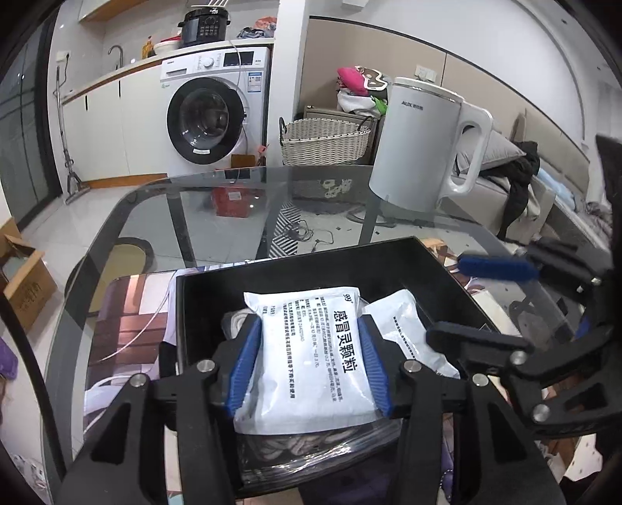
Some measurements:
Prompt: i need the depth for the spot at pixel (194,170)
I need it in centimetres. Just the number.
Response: 121.5

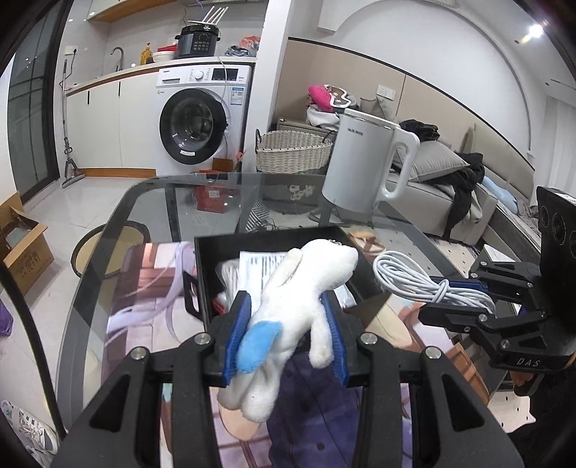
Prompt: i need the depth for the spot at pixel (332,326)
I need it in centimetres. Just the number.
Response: 9.4

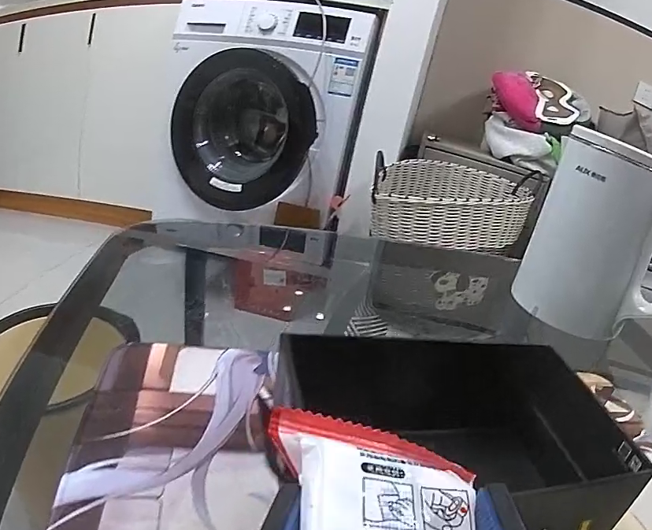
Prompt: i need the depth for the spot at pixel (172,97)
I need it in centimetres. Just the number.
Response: 141.0

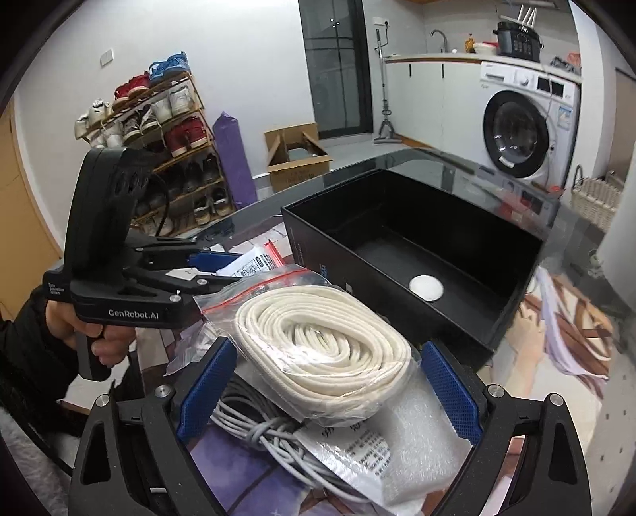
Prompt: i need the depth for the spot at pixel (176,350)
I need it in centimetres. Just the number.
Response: 18.3

